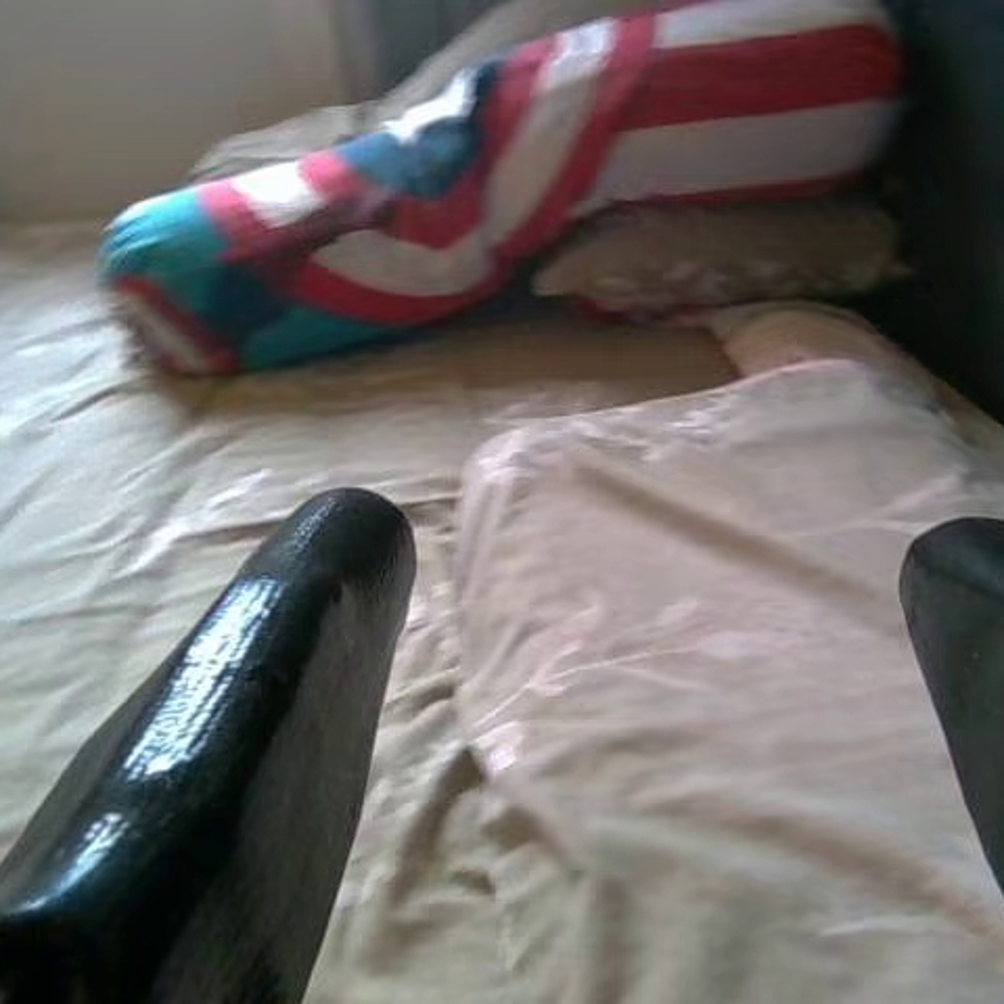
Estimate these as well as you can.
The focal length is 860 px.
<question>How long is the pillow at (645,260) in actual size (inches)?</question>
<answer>15.3</answer>
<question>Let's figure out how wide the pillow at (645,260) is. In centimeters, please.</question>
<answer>10.1</answer>
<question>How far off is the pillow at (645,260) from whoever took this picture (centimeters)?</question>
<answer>89.3</answer>
